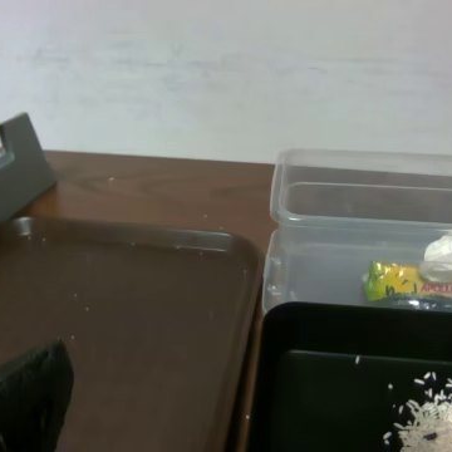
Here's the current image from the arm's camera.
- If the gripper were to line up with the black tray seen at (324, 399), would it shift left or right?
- right
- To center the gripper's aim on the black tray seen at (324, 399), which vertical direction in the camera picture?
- down
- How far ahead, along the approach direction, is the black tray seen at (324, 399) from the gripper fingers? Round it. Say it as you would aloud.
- thirteen centimetres
